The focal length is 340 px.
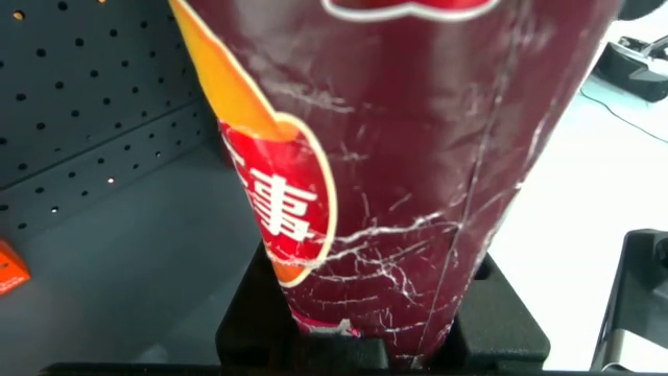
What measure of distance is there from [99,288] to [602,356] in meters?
0.430

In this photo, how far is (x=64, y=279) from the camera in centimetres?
27.4

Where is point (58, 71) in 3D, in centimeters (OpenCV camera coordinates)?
(-20.0, -8.6, 24.5)

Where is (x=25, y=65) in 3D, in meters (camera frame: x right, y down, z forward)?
(-0.209, -0.084, 0.228)

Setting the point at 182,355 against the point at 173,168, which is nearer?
the point at 182,355

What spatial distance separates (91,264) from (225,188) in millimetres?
135

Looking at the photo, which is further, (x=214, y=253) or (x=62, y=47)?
(x=214, y=253)

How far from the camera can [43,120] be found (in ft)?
0.829

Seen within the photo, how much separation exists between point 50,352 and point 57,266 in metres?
0.070

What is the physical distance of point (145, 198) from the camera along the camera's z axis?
0.335m

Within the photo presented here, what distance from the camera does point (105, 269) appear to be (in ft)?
0.935

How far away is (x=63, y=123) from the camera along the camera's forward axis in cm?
26.4

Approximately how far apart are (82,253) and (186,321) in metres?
0.111

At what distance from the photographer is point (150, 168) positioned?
35.2cm

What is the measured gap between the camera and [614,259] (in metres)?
0.381

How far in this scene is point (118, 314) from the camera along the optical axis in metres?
0.265

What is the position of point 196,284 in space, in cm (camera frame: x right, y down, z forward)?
(-11.9, 8.0, 29.2)

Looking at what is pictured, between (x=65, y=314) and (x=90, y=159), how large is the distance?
0.128 metres

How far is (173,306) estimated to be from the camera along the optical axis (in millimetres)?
277

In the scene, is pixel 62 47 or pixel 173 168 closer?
pixel 62 47

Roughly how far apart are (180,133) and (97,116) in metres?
0.084
